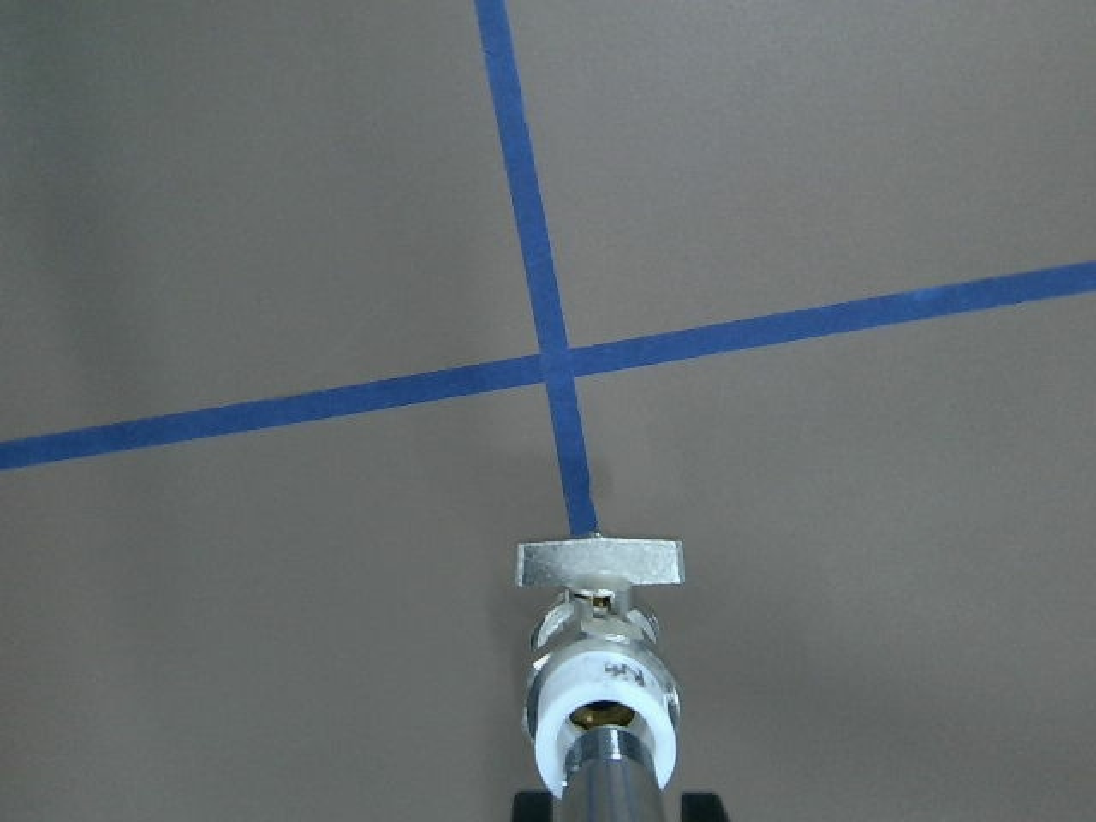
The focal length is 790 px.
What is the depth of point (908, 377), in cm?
26.5
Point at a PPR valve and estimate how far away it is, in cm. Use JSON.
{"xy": [600, 672], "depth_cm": 18.8}
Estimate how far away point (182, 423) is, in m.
0.276
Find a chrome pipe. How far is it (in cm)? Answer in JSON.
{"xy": [607, 781], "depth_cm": 15.8}
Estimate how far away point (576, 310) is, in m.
0.268
